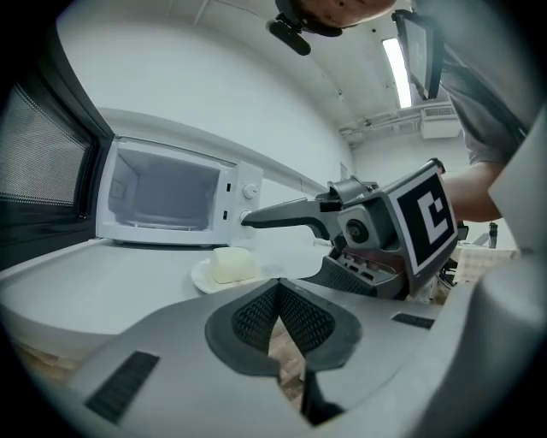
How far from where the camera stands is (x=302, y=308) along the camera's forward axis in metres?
0.073

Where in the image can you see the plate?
(205, 277)

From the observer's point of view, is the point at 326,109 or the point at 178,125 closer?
the point at 178,125

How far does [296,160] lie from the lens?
4.680 ft

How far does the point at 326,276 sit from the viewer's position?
12.7cm

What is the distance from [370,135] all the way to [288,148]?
262.8 centimetres

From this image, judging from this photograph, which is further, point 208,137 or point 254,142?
point 254,142

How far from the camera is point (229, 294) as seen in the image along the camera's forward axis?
0.256 feet

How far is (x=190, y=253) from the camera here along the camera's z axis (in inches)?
11.01

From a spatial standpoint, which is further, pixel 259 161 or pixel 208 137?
pixel 259 161

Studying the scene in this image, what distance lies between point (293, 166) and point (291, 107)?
84.6 centimetres

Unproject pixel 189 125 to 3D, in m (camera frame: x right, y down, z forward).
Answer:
(-0.618, -0.661, 0.700)

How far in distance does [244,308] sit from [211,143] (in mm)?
1202

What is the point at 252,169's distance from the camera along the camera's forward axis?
35.5 cm

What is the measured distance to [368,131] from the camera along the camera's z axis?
2.208 m

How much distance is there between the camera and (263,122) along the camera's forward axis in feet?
3.638

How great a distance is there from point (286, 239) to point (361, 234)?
1.456 m

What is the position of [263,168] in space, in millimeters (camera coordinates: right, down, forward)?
(-131, -524, 1303)
